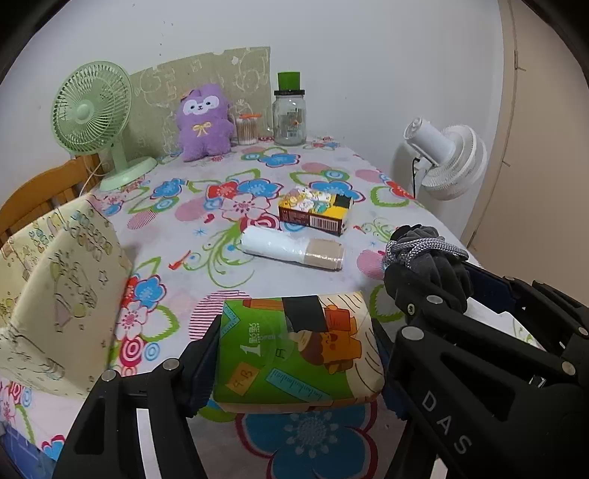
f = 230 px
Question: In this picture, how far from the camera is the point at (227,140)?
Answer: 50.2 centimeters

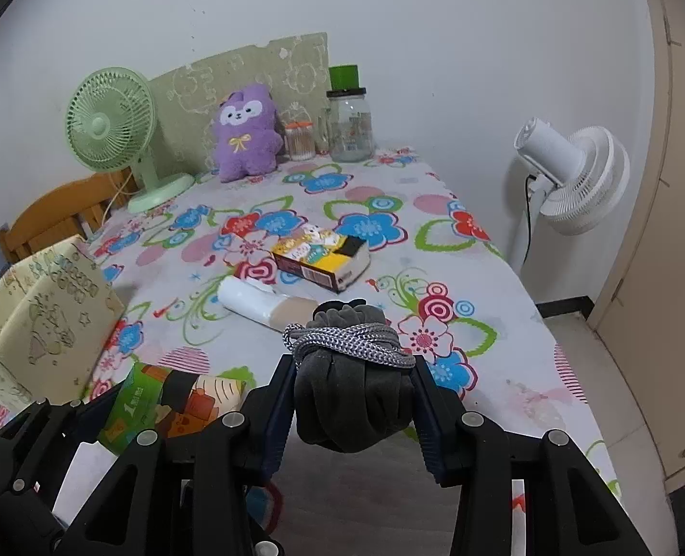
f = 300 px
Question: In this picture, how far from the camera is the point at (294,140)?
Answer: 55.3 centimeters

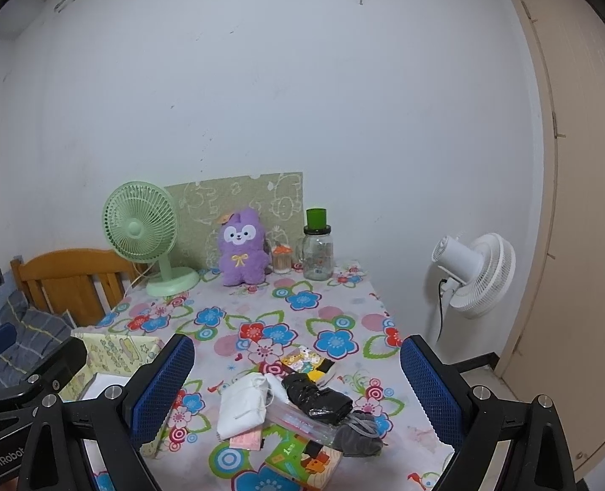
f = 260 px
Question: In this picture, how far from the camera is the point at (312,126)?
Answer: 72.0 centimeters

